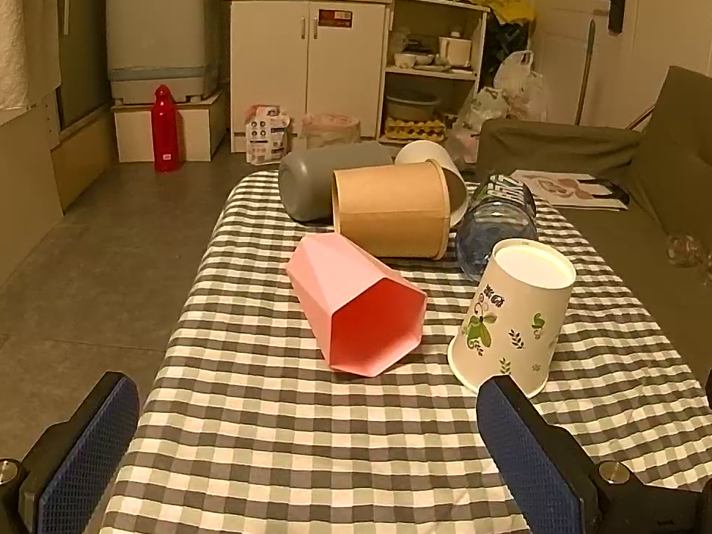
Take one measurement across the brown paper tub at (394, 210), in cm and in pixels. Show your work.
Physical size ≈ 9.2 cm
Edge pixels: (333, 209), (450, 209)
Apparent size = 450 − 333 = 117 px
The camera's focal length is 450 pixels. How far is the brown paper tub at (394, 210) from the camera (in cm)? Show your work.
Depth = focal length × physical size / apparent size = 450 × 9.2 / 117 = 35.4 cm
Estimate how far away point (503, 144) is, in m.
1.168
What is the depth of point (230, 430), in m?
0.228
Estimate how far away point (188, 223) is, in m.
1.526
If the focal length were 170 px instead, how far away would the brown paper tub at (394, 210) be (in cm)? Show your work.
Depth = focal length × physical size / apparent size = 170 × 9.2 / 117 = 13.4 cm
